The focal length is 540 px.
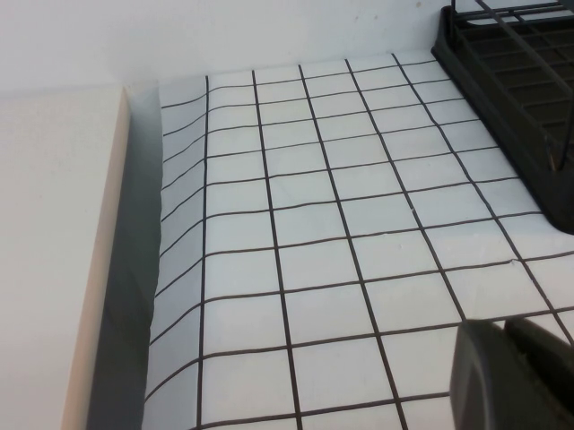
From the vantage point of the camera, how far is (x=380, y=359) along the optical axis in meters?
0.332

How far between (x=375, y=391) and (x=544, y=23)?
1.575ft

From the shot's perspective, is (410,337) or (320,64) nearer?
(410,337)

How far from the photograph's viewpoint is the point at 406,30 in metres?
0.575

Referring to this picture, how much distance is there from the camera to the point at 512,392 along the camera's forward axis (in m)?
0.084

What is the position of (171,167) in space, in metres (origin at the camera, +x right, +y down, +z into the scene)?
(-0.106, -0.048, 0.495)

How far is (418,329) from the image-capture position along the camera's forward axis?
0.345 meters

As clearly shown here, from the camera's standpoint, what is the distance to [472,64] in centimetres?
53.7

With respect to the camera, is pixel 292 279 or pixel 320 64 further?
pixel 320 64

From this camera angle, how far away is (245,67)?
57.4 centimetres

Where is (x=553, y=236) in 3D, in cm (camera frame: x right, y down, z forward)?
(18.9, 1.1, 39.3)

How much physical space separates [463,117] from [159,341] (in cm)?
33.3

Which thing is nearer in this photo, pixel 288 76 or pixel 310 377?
pixel 310 377

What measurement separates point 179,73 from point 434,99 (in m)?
0.257

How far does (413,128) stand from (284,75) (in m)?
0.157

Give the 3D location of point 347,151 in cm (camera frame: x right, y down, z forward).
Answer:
(5.1, -6.0, 47.8)

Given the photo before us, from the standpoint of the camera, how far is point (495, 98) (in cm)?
49.0

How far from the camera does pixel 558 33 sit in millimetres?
590

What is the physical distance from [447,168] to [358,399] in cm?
22.2

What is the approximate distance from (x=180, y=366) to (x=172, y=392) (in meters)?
0.018

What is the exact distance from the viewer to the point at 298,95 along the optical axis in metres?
0.547
